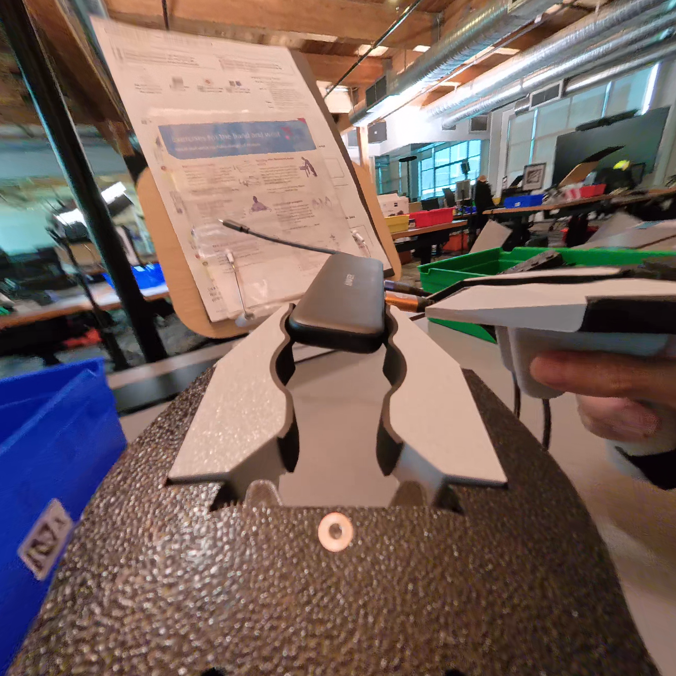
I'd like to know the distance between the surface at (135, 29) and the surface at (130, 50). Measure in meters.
0.044
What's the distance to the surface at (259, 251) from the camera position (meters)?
0.384
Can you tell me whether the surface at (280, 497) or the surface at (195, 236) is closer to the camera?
surface at (280, 497)
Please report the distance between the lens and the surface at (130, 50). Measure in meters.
0.384
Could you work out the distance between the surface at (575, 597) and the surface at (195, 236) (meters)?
0.418
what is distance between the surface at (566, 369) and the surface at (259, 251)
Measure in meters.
0.356
